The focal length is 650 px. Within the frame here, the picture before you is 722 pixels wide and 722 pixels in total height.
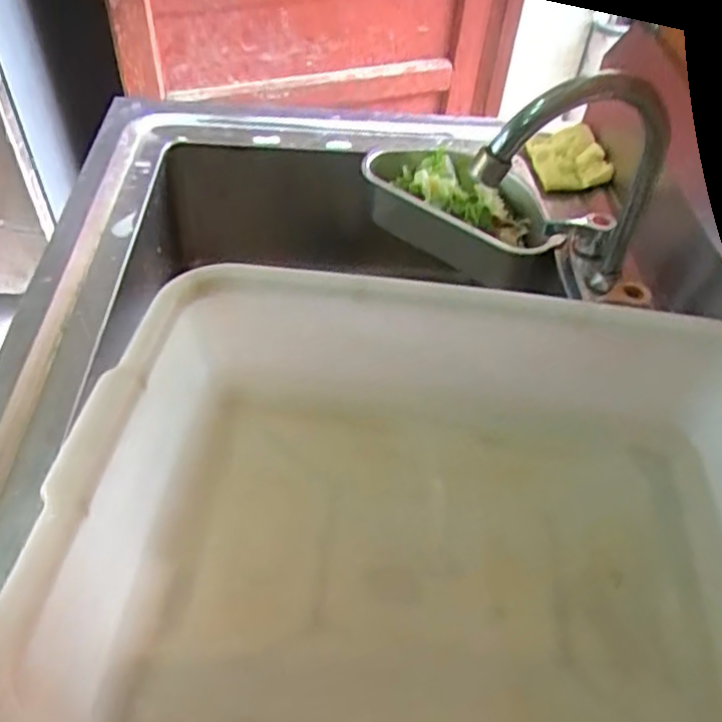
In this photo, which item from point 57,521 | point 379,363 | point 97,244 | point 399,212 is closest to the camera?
point 57,521

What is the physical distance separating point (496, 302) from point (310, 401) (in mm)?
148

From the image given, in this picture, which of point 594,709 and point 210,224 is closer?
point 594,709

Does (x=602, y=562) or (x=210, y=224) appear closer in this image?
(x=602, y=562)

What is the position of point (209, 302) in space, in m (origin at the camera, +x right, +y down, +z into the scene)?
(-0.101, -0.039, 0.431)

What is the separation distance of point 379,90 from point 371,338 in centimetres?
114.6

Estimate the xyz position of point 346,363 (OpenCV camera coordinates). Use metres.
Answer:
(-0.010, 0.002, 0.463)

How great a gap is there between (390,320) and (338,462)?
0.11m

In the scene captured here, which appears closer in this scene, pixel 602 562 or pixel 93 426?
pixel 93 426

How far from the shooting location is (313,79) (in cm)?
135.1

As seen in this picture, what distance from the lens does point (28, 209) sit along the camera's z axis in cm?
113.3

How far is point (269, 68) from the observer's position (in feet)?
4.43

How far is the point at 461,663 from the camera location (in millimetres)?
372

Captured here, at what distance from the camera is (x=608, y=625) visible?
38.9 centimetres

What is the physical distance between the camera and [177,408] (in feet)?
1.41

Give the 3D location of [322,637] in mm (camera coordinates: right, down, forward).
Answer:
(-22, 161, 378)

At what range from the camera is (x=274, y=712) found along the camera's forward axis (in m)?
0.35

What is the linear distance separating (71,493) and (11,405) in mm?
190

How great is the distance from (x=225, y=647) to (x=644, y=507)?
277 mm

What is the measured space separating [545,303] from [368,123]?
1.420ft

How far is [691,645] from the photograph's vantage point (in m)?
0.38

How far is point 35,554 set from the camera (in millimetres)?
293

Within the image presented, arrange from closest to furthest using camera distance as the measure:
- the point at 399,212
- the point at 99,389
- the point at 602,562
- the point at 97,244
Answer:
the point at 99,389
the point at 602,562
the point at 97,244
the point at 399,212
